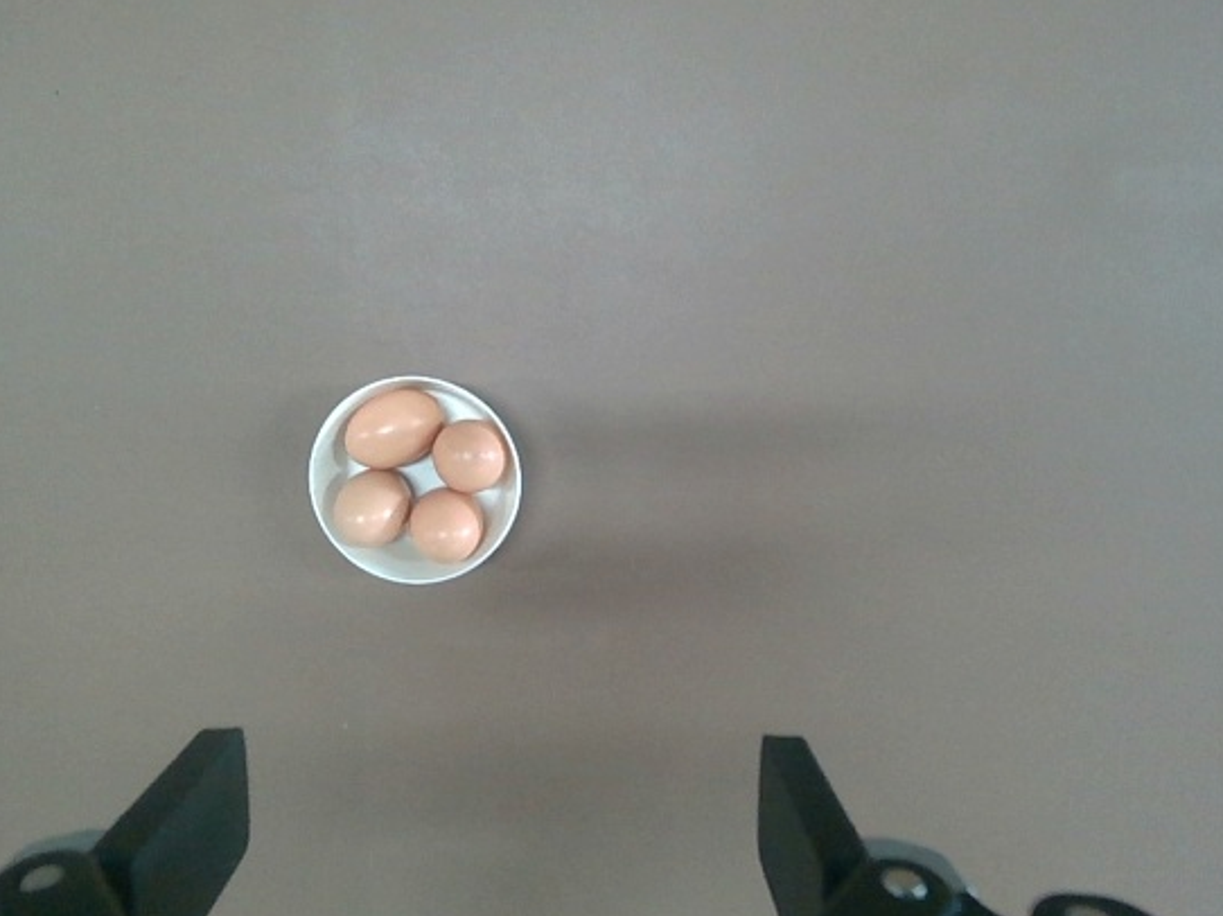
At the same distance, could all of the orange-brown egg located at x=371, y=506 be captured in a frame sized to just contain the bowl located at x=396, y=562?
yes

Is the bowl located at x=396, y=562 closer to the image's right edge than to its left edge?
no

